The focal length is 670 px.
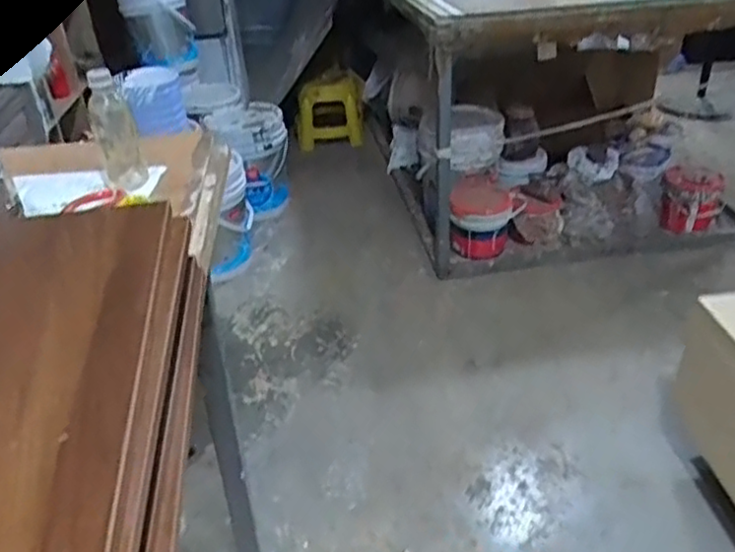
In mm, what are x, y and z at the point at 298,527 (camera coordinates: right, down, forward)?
(-147, 533, 1426)

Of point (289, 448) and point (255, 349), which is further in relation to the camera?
point (255, 349)

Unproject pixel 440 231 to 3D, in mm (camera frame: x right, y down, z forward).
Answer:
(249, -152, 2278)

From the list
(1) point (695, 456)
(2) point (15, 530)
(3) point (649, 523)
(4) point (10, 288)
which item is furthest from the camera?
(1) point (695, 456)

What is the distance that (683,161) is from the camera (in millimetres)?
2462

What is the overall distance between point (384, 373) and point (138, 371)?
1.39 m

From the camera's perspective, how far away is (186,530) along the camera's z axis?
1430mm

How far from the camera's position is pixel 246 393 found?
5.747 feet

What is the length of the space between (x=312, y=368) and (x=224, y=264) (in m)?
0.55

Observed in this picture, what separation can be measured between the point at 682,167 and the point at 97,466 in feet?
8.00

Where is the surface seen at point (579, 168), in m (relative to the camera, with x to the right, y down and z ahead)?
(0.775, -0.394, 2.455)

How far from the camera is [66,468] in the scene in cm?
41.2

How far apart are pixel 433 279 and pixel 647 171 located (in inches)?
36.67

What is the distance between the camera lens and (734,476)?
52.67 inches

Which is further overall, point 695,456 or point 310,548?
point 695,456

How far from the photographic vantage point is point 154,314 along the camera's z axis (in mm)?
552

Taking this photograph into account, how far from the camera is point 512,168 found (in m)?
2.42

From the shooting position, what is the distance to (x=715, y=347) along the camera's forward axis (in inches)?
57.46

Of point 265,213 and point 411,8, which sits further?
point 265,213

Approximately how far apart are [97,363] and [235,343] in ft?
4.89

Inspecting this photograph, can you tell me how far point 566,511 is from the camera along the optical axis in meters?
1.45

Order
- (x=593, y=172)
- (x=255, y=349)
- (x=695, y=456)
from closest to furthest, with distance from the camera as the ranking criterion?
(x=695, y=456)
(x=255, y=349)
(x=593, y=172)

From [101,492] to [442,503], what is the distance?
122.4cm
